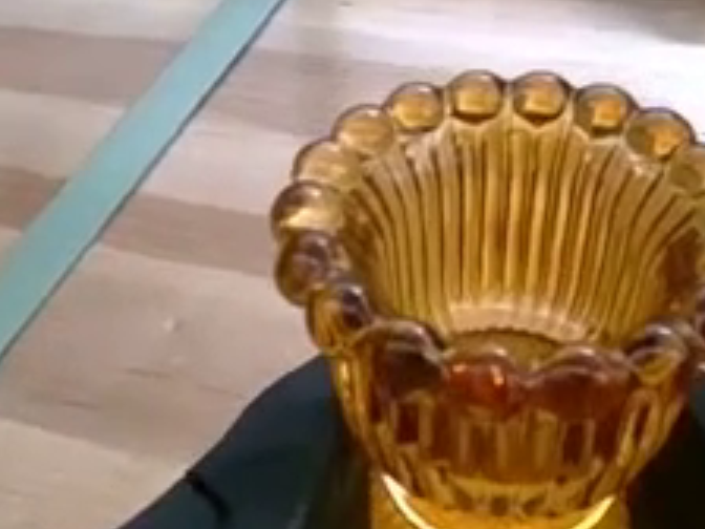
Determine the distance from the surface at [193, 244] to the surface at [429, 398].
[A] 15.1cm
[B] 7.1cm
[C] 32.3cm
[A]

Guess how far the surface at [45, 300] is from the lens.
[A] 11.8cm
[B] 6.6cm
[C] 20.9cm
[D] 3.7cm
[C]

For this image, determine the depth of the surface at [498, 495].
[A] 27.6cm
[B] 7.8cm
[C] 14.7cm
[B]

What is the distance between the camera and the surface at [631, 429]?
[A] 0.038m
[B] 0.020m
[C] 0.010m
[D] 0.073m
[D]

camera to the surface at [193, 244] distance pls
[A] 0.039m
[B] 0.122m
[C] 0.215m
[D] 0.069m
[C]

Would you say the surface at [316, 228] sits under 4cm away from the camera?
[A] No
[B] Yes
[A]

